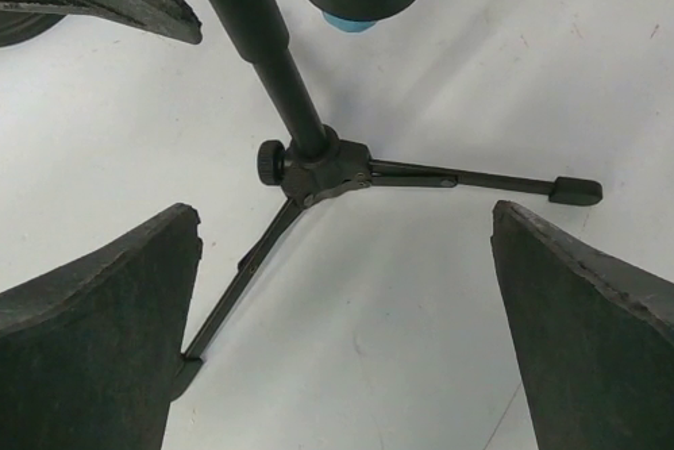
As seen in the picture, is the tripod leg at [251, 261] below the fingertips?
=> yes
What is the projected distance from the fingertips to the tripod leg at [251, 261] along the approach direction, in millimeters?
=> 55
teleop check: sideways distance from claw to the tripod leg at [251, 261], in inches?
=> left by 1.8
